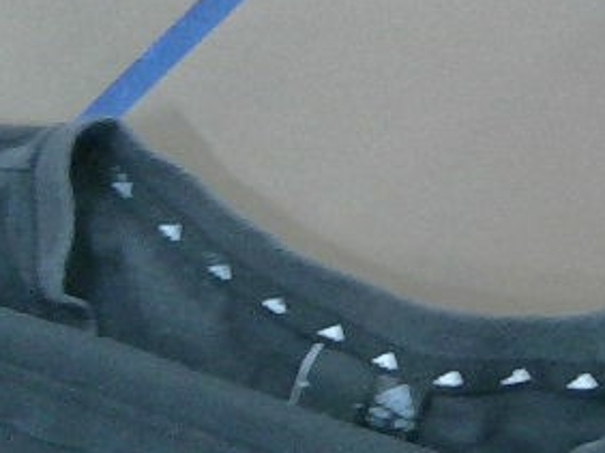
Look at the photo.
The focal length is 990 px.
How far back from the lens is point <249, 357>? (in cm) 29.8 cm
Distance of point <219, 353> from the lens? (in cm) 30.1 cm
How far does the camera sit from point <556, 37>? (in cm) 27.2 cm
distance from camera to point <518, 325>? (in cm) 27.3 cm
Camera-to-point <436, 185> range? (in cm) 28.8 cm
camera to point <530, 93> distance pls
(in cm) 27.6 cm
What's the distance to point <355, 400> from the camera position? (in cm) 28.7 cm
